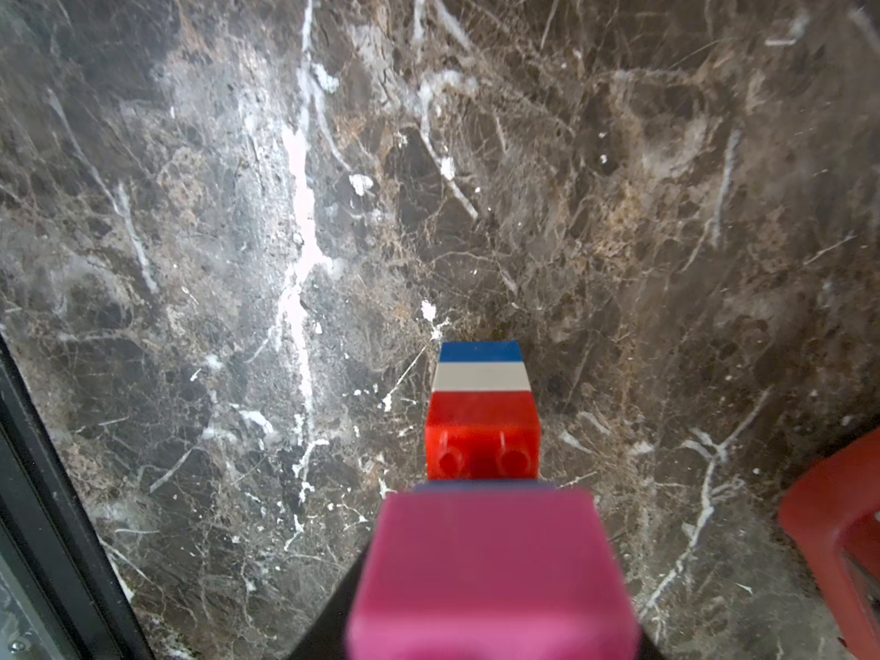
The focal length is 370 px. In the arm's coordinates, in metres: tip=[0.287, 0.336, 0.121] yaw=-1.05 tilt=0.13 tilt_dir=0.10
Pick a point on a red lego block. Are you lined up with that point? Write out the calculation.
Red lego block: at (484, 427)
Going straight down, the gripper lands at: (464, 356)
Offset right in the image ≈ 0.003 m
Offset up in the image ≈ 0.023 m (as if seen from straight overhead; perspective puts the point's pixel below the landing spot)
Image right, in the arm's axes = (cos(yaw), sin(yaw)) = (cos(-1.05), sin(-1.05)) = (0.498, -0.867)
Image up, in the arm's axes = (-sin(yaw), cos(yaw)) = (0.867, 0.498)
Move = offset right × image right + offset up × image up = 0.003 × (0.498, -0.867) + 0.023 × (0.867, 0.498) = (0.021, 0.009) m
Goal = tip + move = (0.287, 0.336) + (0.021, 0.009) = (0.308, 0.345) m
Length of the move = √(0.021² + 0.009²) = 0.023 m
Lined up (within 0.02 m)? 0.023 ≥ 0.02, so no
